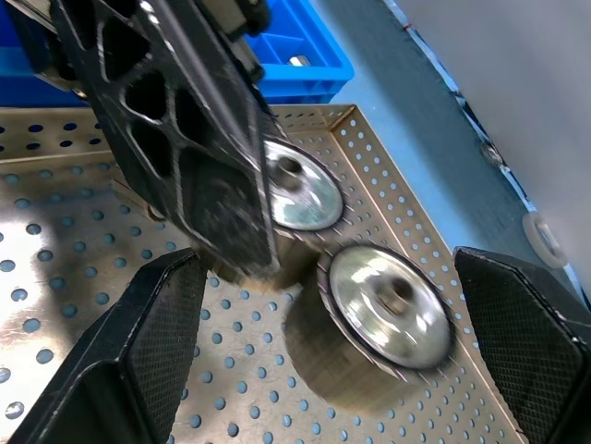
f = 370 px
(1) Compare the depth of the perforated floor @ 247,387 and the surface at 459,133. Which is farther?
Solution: the surface at 459,133
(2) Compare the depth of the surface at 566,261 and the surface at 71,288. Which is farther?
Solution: the surface at 566,261
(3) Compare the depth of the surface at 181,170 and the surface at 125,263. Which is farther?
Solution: the surface at 125,263
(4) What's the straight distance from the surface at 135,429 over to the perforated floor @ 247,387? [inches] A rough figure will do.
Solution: 6 inches
